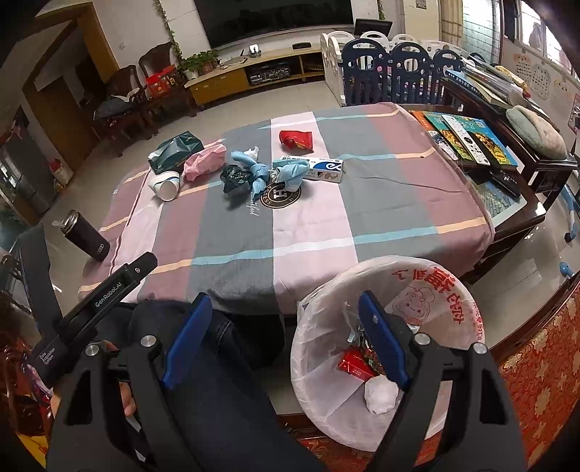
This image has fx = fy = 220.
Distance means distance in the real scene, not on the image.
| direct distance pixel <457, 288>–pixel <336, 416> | 25.0 cm |
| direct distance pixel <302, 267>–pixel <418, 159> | 36.1 cm |
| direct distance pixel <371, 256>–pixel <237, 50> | 274.6 cm |
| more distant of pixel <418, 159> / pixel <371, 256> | pixel <418, 159> |
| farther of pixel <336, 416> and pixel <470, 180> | pixel <470, 180> |
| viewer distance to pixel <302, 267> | 33.8 cm |
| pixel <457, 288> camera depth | 25.4 cm |
